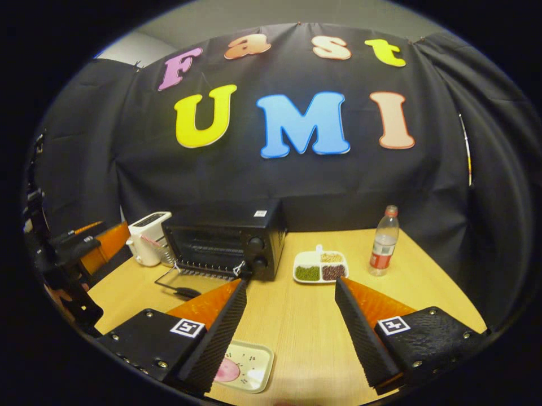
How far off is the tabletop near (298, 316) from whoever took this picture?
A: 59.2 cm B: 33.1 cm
B

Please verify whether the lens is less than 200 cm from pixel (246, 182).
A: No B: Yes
B

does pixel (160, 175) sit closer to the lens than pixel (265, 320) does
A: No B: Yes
A

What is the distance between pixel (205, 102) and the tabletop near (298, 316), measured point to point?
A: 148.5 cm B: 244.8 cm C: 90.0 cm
C

